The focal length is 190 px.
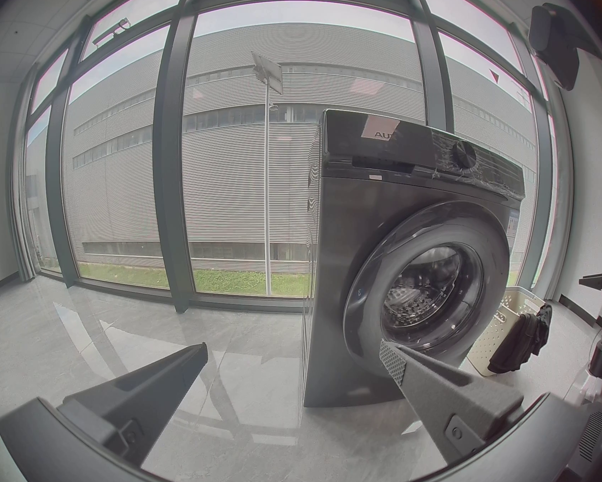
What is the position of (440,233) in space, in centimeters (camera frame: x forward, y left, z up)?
(30.9, -26.7, 1.7)

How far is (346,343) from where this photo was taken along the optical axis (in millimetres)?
359

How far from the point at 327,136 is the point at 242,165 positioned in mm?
736

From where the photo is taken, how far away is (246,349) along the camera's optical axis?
742 millimetres

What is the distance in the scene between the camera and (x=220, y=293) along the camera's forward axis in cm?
109.2

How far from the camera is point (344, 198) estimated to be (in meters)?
0.314

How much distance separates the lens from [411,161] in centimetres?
28.9

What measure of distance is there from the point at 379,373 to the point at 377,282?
0.902ft

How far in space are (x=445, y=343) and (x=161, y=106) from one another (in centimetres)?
147.4

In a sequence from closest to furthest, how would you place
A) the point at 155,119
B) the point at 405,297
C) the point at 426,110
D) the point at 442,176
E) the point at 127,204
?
the point at 442,176 < the point at 405,297 < the point at 155,119 < the point at 426,110 < the point at 127,204

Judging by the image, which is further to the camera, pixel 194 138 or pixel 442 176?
pixel 194 138

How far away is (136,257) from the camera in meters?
1.022

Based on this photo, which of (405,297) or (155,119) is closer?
(405,297)

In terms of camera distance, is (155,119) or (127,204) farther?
(127,204)

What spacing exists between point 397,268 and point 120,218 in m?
1.579

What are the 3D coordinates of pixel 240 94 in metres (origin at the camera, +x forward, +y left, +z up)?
(0.795, 0.302, 0.778)

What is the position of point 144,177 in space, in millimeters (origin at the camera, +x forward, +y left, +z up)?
(888, 956, 410)

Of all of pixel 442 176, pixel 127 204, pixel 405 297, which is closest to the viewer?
pixel 442 176

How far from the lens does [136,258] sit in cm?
102.6

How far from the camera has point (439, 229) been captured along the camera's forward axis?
305mm

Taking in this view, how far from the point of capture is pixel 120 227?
0.963 meters

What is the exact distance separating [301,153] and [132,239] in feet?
4.075

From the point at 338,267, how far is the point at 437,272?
309mm
